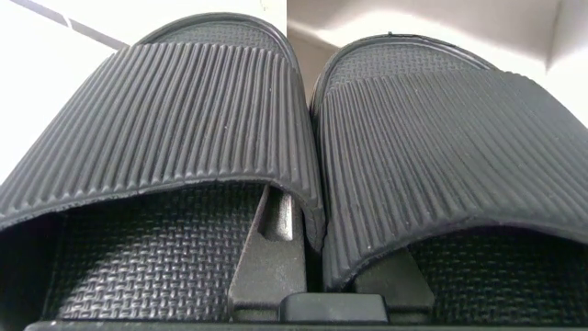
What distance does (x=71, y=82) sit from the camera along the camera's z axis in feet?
3.684

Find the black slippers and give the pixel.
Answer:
(211, 119)
